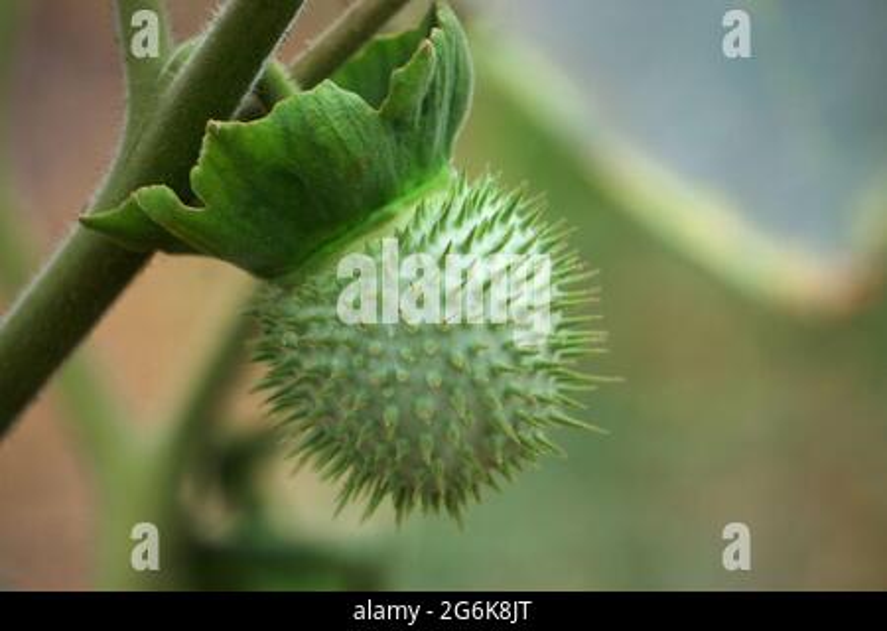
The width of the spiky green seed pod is 38 millimetres.
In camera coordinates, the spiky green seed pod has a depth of 282 millimetres.
